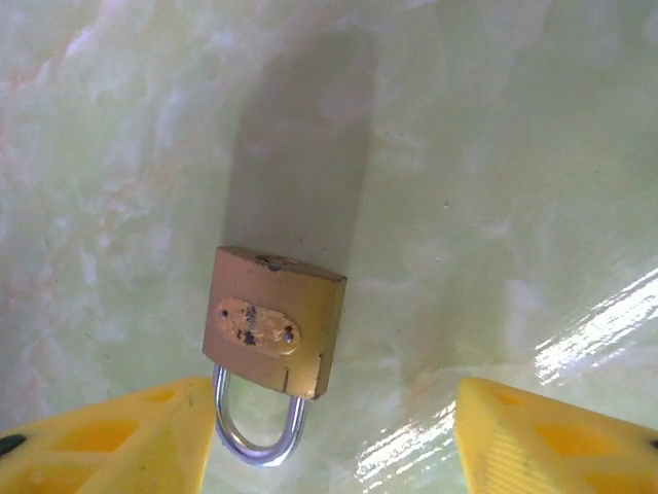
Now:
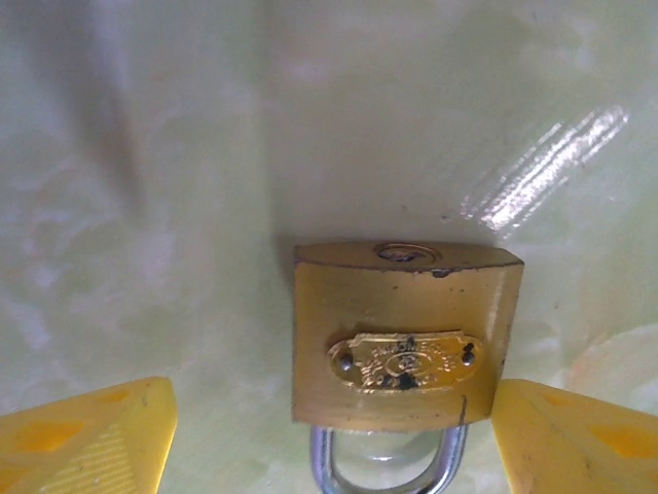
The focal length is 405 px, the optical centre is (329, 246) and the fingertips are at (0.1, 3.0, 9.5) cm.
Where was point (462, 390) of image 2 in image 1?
[284, 362]
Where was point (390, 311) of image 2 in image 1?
[245, 286]
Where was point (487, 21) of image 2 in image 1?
[358, 134]
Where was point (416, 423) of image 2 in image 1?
[256, 376]
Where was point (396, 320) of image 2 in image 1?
[248, 293]
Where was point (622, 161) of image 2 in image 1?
[445, 234]
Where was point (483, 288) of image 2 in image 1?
[301, 288]
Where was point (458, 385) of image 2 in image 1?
[281, 356]
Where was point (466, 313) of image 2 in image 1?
[289, 302]
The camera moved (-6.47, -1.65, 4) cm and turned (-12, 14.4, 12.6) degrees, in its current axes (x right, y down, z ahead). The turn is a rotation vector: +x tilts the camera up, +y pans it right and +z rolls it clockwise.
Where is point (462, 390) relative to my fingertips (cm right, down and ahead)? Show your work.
Same point in image 1: (284, 362)
Lens distortion: small
With the camera's turn undone = (284, 362) rotated by (12, -14.4, -12.6) degrees = (198, 297)
Parallax in x = 198 - 462 = -264 px
Pixels from centre = 198 - 329 = -131 px
Depth = (focal length * move right - pixels from centre * move ahead) / parallax = (405 * (-6.47) - (-131) * 4) / (-264) = (-2620.35 - (-524)) / (-264) = -2096.35 / (-264) = 7.9 cm
Right of the camera = (x - centre x) * depth / focal length = (462 - 329) * 7.9 / 405 = 2.6 cm
Down from the camera = (y - centre y) * depth / focal length = (390 - 246) * 7.9 / 405 = 2.8 cm
Offset = (right, down, depth) - fingertips = (2.6, 2.8, 7.9) - (0.1, 3.0, 9.5) = (2.5, -0.2, -1.6) cm
Would closing now pinch that exact spot? maybe
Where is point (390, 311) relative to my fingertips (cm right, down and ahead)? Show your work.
Same point in image 1: (245, 286)
Lens distortion: small
With the camera's turn undone = (245, 286) rotated by (12, -14.4, -12.6) degrees = (134, 232)
Parallax in x = 134 - 390 = -256 px
Pixels from centre = 134 - 329 = -195 px
Depth = (focal length * move right - pixels from centre * move ahead) / parallax = (405 * (-6.47) - (-195) * 4) / (-256) = (-2620.35 - (-780)) / (-256) = -1840.35 / (-256) = 7.2 cm
Right of the camera = (x - centre x) * depth / focal length = (390 - 329) * 7.2 / 405 = 1.1 cm
Down from the camera = (y - centre y) * depth / focal length = (311 - 246) * 7.2 / 405 = 1.2 cm
Offset = (right, down, depth) - fingertips = (1.1, 1.2, 7.2) - (0.1, 3.0, 9.5) = (1.0, -1.8, -2.3) cm
Would closing now pinch that exact spot? no
